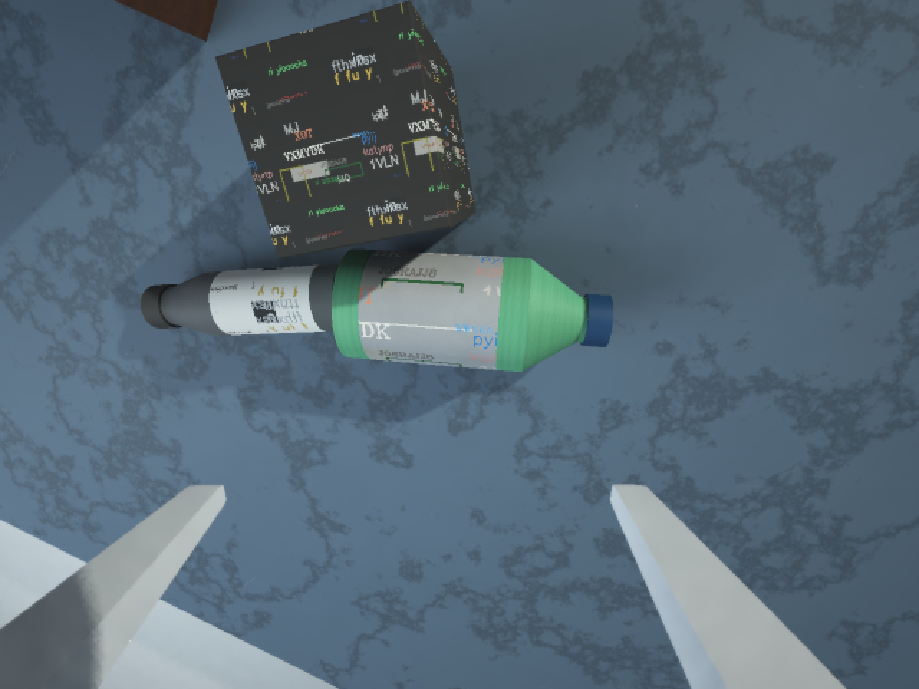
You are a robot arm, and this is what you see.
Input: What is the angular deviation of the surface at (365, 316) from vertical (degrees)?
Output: 85
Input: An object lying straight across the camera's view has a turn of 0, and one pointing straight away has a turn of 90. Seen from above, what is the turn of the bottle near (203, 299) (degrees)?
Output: 5
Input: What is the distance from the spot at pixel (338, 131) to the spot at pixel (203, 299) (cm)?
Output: 16
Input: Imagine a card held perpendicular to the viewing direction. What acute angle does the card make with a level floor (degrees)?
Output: 22
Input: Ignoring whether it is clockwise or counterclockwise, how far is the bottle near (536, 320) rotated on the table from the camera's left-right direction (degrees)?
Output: 2
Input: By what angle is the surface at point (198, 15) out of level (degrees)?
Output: 90
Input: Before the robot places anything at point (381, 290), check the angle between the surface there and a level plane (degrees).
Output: 31
